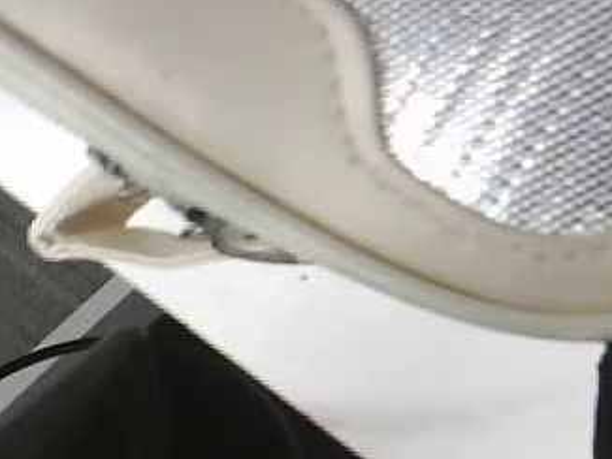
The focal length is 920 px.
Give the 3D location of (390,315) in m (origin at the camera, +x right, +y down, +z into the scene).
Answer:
(0.025, 0.025, 0.268)

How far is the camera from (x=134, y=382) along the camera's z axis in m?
0.106

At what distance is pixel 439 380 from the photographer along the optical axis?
0.265 metres

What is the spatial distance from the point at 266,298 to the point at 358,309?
30 mm

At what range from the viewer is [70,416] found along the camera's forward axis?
3.75 inches

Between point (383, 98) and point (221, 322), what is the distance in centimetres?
18.9

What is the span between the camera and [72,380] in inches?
4.08

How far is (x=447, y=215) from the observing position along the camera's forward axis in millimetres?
107

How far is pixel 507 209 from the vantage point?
105mm

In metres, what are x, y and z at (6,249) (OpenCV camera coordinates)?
(-0.437, 0.028, 1.414)

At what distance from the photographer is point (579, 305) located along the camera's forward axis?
10.4cm

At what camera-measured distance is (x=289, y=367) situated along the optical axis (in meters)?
0.283

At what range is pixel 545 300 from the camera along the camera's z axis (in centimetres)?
10.5

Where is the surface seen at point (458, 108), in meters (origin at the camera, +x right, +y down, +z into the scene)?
(0.018, -0.014, 0.107)

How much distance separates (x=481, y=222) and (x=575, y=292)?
13mm

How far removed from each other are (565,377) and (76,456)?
0.186m
